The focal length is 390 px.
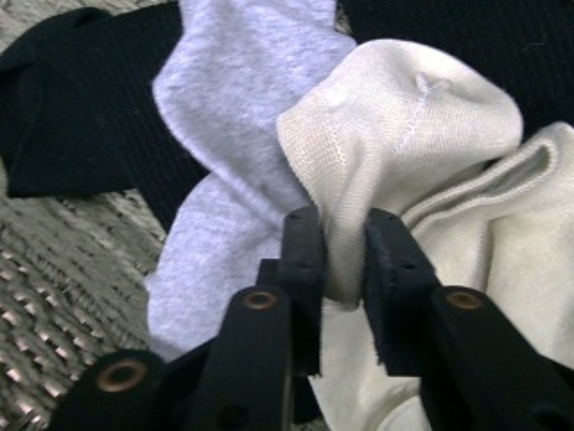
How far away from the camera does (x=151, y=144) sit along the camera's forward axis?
0.508ft

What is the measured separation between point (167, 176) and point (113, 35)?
5.8cm

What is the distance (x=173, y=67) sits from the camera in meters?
0.115

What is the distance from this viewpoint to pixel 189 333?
0.146 m

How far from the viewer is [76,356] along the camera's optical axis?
16.3 centimetres

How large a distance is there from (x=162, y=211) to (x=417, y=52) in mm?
111

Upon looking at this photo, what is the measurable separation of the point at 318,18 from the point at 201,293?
108 millimetres

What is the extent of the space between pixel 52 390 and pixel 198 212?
0.275ft

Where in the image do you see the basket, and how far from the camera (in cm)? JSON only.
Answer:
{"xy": [6, 297], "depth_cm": 16.5}

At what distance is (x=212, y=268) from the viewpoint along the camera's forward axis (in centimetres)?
13.7

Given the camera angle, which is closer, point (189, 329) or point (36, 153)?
point (189, 329)

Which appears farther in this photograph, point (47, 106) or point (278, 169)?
point (47, 106)

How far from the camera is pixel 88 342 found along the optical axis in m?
0.173

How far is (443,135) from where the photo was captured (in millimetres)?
95

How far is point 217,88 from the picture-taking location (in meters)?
0.122

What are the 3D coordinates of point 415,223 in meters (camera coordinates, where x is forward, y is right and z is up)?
(0.112, 0.037, -0.002)

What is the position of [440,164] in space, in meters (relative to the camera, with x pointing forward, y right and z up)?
(0.100, 0.040, 0.013)

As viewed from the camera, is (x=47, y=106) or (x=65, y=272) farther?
(x=65, y=272)
